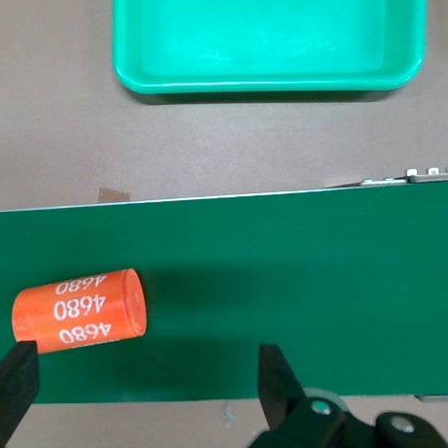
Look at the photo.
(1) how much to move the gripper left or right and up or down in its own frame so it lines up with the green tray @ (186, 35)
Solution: 2.1 cm right; 20.0 cm up
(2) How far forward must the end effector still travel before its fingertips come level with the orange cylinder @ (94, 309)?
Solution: 6.2 cm
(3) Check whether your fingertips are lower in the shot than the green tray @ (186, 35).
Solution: yes
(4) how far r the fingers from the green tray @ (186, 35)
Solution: 28.0 cm
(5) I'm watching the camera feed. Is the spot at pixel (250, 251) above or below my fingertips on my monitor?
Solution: above
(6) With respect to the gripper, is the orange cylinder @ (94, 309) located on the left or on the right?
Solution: left
